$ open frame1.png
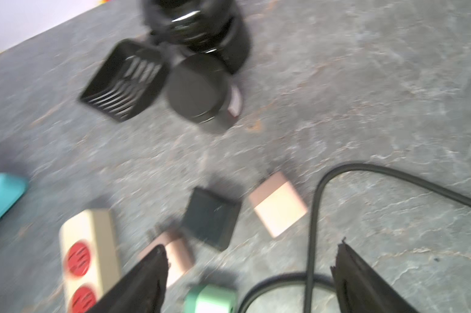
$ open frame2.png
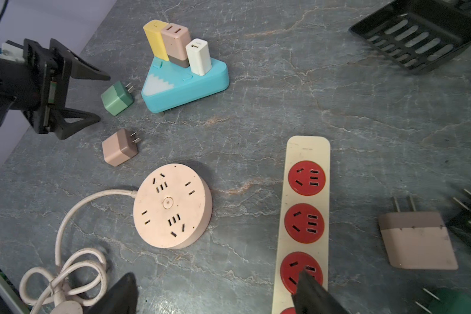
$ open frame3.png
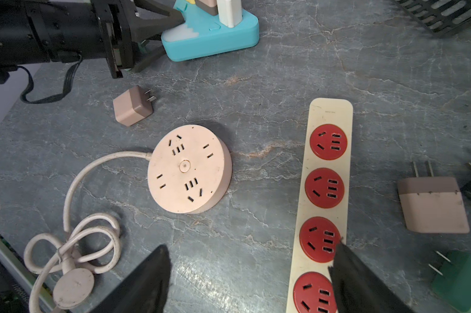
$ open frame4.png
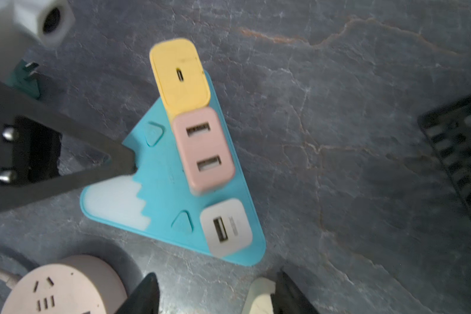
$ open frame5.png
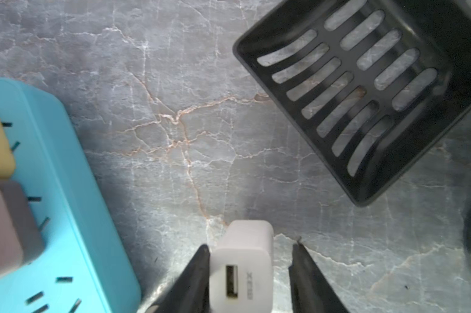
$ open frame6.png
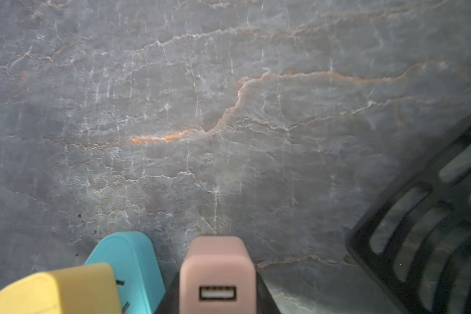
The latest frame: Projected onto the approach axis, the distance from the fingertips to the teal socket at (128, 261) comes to 20 millimetres.
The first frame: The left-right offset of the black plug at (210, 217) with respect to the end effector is 41 millimetres to the left.
